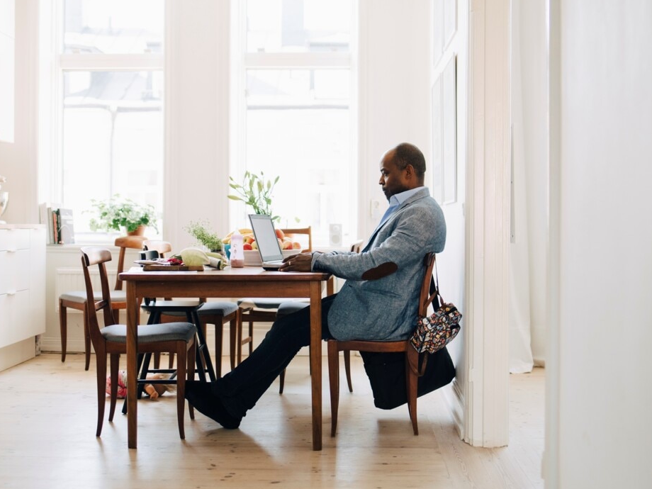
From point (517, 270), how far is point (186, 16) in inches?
127

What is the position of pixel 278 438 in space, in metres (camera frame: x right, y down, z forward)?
(-0.22, 0.89, 2.77)

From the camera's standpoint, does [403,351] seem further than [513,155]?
No

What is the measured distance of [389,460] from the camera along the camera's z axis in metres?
2.50

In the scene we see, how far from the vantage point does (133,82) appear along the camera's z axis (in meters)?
5.13

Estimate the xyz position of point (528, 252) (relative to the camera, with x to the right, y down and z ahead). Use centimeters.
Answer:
(149, 6, 444)

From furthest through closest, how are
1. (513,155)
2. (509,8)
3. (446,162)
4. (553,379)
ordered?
(513,155) > (446,162) > (509,8) > (553,379)

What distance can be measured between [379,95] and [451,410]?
2599 millimetres

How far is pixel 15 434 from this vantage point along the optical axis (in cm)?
282

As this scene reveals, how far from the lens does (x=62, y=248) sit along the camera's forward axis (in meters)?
4.82

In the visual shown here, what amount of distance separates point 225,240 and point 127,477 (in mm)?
1589

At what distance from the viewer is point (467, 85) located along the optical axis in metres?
2.73

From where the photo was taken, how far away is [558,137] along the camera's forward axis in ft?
4.43

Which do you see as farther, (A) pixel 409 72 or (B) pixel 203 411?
(A) pixel 409 72

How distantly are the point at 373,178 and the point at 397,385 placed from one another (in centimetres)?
226

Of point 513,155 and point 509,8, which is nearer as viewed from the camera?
point 509,8

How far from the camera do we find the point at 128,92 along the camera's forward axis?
5131 millimetres

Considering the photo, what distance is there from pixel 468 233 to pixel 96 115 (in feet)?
12.2

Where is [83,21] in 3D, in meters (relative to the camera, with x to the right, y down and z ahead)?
(-2.08, -1.91, 5.15)

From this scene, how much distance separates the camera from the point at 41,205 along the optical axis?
15.7 feet

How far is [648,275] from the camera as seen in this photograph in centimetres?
96

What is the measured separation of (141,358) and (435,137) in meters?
2.30

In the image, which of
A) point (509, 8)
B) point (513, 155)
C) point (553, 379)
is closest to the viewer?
point (553, 379)
